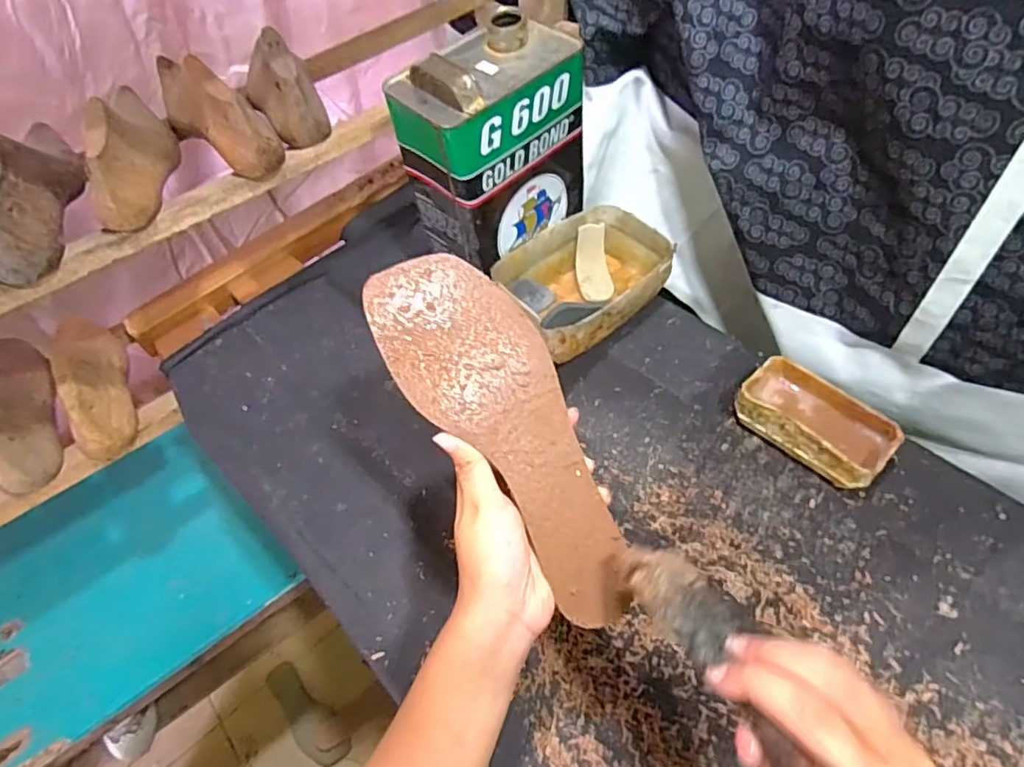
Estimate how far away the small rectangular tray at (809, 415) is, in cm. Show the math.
Edge pixels: (747, 378), (884, 468)
Real size ≈ 14.7 cm
Size in pixels = √((884 − 747)² + (468 − 378)²) = 164 px
Focal length ≈ 590 px
Depth = focal length × real size ÷ size in pixels = 590 × 14.7 ÷ 164 = 52.9 cm
